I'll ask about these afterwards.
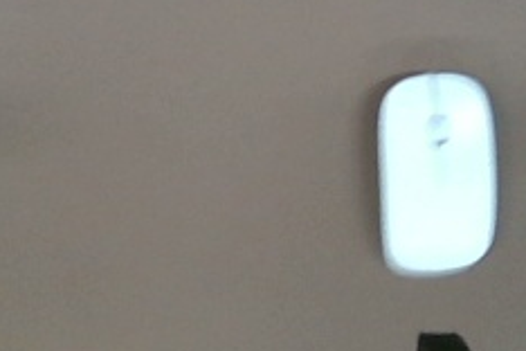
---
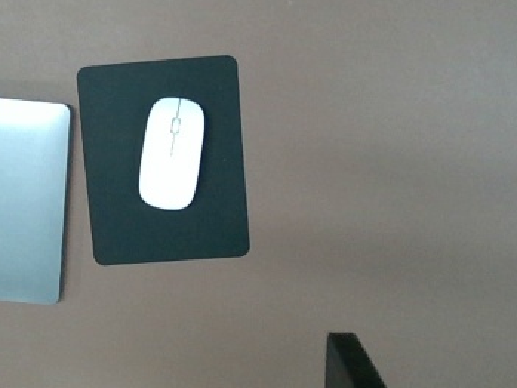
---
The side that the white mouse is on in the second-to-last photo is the right.
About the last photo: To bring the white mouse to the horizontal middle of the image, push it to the right.
